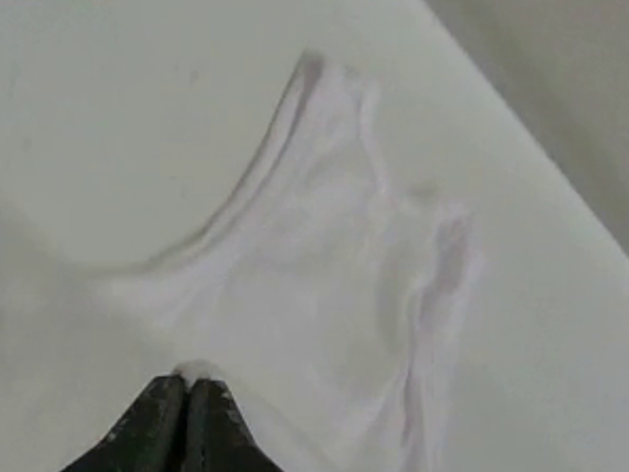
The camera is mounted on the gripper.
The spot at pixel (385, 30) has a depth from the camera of 50.9 cm.
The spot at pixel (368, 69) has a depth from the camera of 48.9 cm.
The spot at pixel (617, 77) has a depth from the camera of 59.8 cm.
